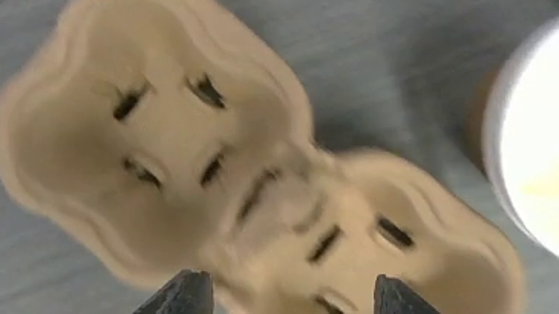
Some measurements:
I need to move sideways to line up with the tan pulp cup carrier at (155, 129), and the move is 6.1 centimeters to the left.
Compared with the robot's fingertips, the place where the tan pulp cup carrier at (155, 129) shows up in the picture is higher.
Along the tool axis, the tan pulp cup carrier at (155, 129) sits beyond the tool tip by 11.4 centimeters.
